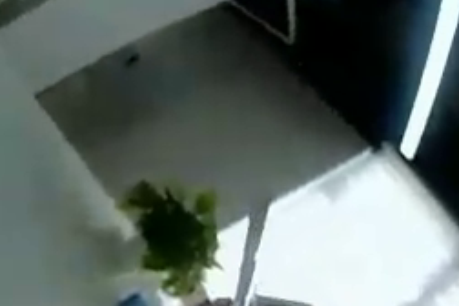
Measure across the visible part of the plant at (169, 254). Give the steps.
True size ≈ 33.3 cm
Edges: (169, 188), (169, 292)
Size in the image = 292 - 188 = 104 px
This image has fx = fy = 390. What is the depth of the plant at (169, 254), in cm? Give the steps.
Depth = focal length · true size / size in the image = 390 · 33.3 / 104 = 124.9 cm
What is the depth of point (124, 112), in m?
3.141
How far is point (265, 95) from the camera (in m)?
3.147
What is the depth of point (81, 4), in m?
2.295
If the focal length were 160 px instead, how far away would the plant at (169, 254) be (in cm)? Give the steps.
Depth = focal length · true size / size in the image = 160 · 33.3 / 104 = 51.2 cm
